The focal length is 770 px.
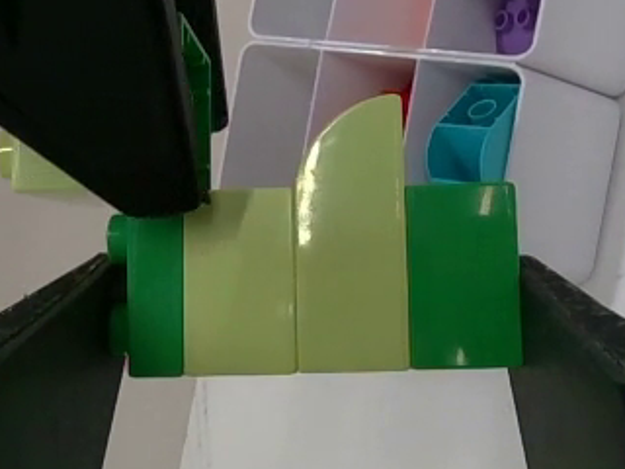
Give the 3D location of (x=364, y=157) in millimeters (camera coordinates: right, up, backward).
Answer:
(9, 13, -128)

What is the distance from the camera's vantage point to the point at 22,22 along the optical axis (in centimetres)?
9.6

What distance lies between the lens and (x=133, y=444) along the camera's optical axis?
0.694 metres

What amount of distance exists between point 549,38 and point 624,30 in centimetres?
5.1

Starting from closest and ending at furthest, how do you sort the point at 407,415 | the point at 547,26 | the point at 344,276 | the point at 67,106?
the point at 67,106, the point at 344,276, the point at 547,26, the point at 407,415

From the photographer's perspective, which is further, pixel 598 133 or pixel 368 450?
pixel 368 450

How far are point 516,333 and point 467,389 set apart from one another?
310mm

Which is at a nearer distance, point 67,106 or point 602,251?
point 67,106

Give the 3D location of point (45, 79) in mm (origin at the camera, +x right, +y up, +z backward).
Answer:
(-36, 21, -102)

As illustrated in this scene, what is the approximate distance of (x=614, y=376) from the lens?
0.087m

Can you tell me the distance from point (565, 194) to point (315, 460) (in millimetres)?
288

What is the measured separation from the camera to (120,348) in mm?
137

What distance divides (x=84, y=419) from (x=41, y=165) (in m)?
0.041

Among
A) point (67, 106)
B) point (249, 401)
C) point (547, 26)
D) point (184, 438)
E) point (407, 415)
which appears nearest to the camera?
point (67, 106)

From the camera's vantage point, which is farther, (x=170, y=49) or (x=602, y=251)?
(x=602, y=251)

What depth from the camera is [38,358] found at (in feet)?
0.348

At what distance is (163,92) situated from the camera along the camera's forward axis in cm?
10.8

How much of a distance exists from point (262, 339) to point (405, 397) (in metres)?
0.357

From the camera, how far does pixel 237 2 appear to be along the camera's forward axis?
0.667 metres

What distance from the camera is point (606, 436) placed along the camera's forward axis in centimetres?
9.0

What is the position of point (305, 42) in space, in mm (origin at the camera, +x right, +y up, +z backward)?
(-3, 97, -379)

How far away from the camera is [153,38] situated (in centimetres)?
10.2
